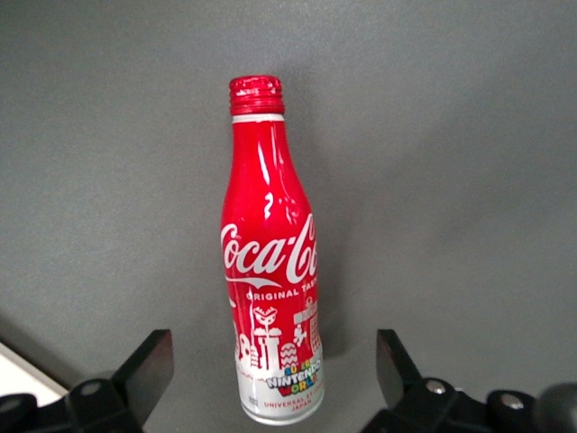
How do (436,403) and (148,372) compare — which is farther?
(148,372)

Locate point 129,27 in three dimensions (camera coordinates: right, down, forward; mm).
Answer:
(-92, -106, 193)

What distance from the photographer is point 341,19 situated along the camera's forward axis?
19.6cm

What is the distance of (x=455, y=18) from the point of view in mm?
198

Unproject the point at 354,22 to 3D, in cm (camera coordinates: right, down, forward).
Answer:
(3.5, -11.1, 19.7)

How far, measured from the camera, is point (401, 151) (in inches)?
8.34

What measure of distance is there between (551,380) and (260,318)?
0.225m

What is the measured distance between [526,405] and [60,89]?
9.95 inches

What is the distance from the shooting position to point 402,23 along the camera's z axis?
0.198 meters

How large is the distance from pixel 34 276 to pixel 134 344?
76mm

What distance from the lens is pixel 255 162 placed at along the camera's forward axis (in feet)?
0.567

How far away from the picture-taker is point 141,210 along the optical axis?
214 mm

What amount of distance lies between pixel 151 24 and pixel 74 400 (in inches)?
7.40

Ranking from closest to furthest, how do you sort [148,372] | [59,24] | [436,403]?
[436,403] → [148,372] → [59,24]

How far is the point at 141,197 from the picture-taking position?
0.695 feet

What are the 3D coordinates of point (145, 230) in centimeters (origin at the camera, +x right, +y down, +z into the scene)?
(-9.2, 0.9, 21.6)

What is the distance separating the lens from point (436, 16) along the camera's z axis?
0.649 feet

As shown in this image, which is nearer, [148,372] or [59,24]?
[148,372]

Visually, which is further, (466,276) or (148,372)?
(466,276)

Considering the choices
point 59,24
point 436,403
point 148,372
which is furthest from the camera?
point 59,24

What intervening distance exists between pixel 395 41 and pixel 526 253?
0.161 meters

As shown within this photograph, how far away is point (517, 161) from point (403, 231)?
8.3cm

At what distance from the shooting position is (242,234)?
0.560 feet
